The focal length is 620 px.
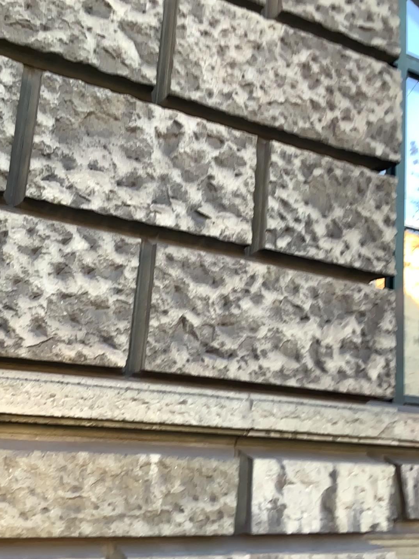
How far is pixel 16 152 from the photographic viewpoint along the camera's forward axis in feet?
6.52

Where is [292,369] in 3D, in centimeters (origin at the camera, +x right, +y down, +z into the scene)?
(31, 33, 232)

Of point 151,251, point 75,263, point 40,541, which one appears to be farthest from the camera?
point 151,251

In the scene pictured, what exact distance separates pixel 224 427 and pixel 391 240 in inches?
45.0

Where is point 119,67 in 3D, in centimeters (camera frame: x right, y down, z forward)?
(-32, -75, 220)

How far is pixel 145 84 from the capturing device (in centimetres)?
224

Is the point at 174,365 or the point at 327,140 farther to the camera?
the point at 327,140

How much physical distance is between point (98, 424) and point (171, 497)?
34 centimetres

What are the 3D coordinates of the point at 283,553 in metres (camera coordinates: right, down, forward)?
(0.26, 0.96, 2.17)

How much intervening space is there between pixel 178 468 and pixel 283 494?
1.38 ft

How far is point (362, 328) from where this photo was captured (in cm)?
250

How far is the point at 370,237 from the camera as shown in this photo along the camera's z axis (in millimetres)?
2605

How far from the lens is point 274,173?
2423 millimetres

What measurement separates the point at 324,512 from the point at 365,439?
34 centimetres

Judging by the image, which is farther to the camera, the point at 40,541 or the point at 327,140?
the point at 327,140

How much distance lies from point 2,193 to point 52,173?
171 millimetres

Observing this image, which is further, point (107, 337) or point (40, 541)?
point (107, 337)

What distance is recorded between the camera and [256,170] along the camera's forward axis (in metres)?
2.39

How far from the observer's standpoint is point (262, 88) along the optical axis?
247 cm

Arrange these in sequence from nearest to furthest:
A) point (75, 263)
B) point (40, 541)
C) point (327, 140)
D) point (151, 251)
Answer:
1. point (40, 541)
2. point (75, 263)
3. point (151, 251)
4. point (327, 140)

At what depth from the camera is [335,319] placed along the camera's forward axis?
244 centimetres

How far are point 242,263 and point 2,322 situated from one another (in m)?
0.88

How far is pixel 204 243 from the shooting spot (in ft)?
7.43
